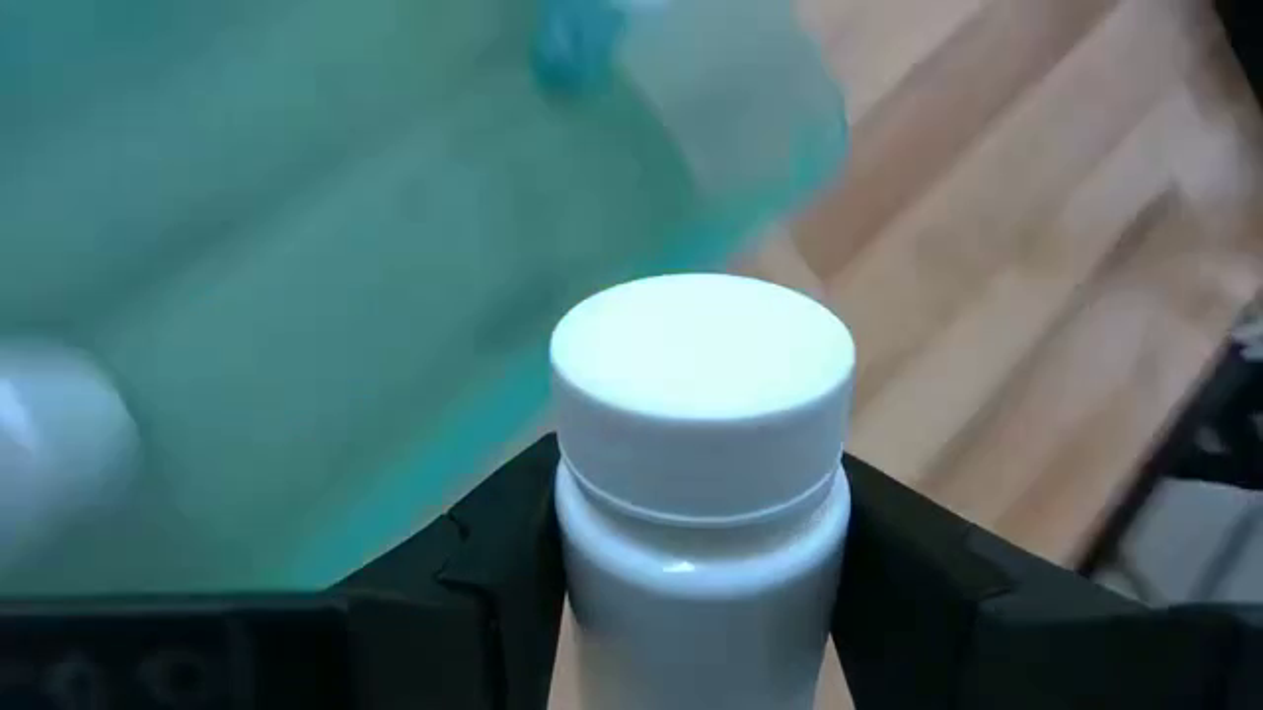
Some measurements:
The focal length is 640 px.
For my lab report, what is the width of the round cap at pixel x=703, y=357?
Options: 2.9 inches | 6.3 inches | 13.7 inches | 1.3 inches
1.3 inches
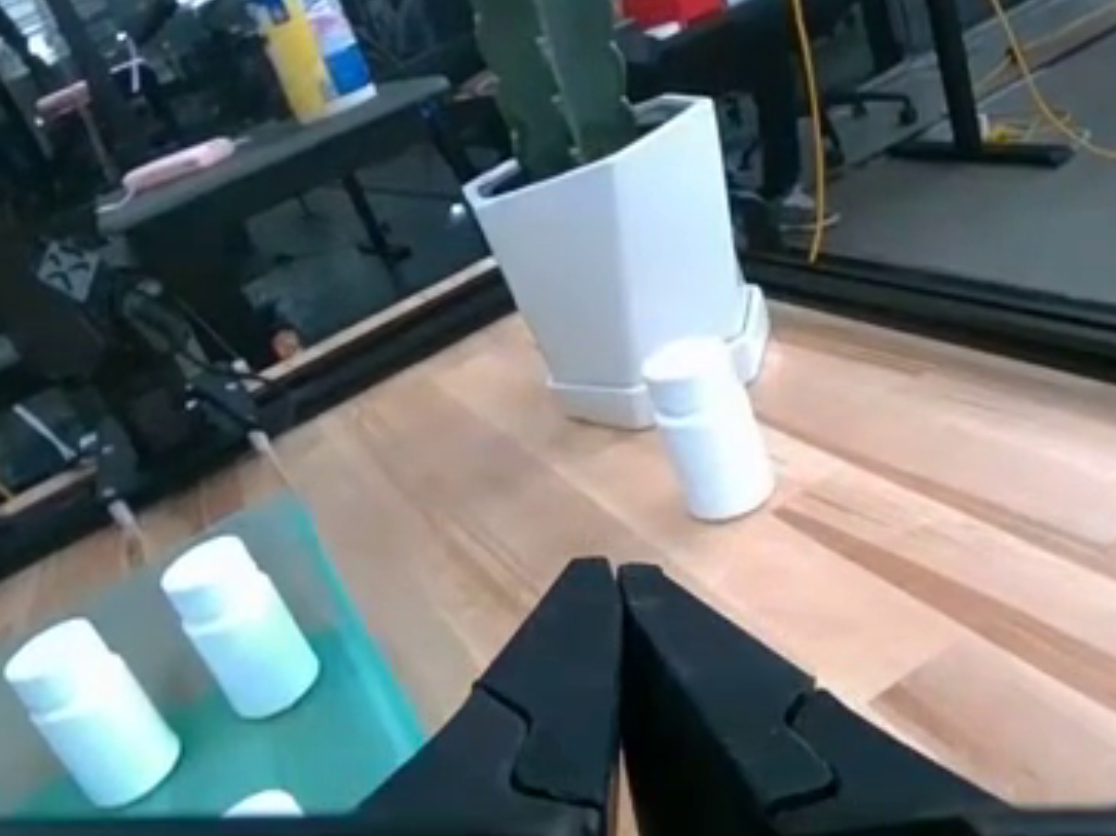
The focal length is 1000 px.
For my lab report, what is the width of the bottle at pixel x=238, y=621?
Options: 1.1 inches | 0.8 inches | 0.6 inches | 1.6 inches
1.6 inches
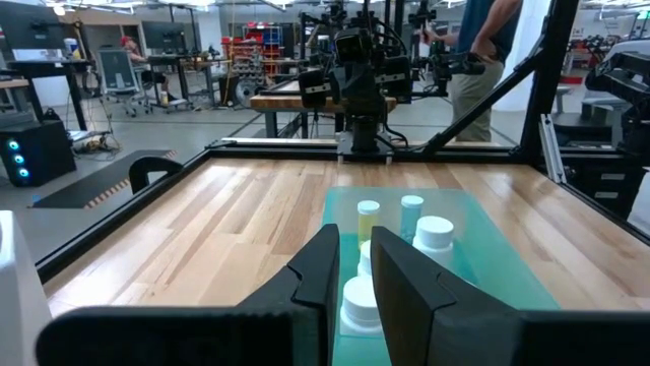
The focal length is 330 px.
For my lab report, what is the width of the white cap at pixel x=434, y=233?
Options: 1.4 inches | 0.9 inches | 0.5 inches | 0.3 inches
1.4 inches
